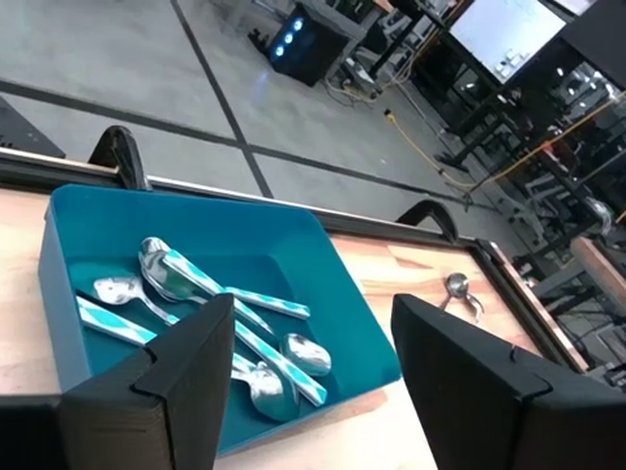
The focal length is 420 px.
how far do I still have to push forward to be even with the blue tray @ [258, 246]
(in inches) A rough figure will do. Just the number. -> 12
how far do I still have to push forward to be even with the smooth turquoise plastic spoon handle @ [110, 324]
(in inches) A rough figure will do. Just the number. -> 6
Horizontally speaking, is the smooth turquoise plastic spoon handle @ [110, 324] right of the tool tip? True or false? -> False.
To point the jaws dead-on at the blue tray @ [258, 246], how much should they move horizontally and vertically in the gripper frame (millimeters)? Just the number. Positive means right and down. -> -28, 98
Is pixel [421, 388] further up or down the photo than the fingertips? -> Down.
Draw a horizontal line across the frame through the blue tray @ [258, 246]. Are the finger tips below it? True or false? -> True.
